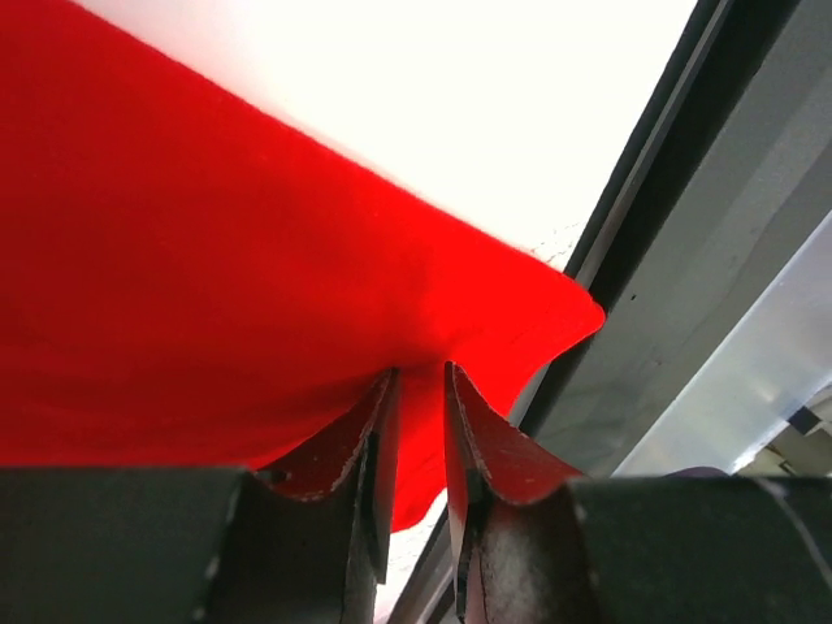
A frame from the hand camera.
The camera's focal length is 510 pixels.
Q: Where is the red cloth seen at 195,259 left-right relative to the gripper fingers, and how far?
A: For the red cloth seen at 195,259: 4.1 centimeters left.
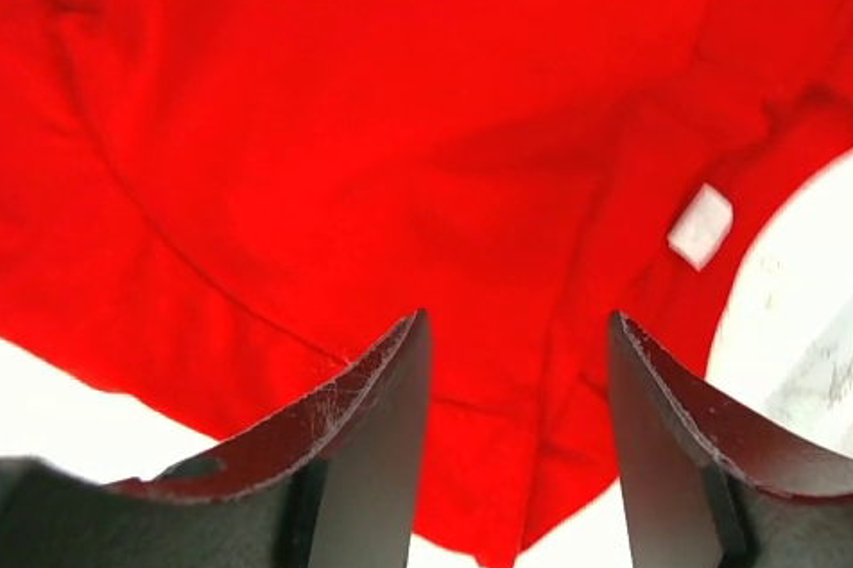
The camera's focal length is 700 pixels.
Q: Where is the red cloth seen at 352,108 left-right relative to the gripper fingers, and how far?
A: For the red cloth seen at 352,108: 5.4 centimeters left.
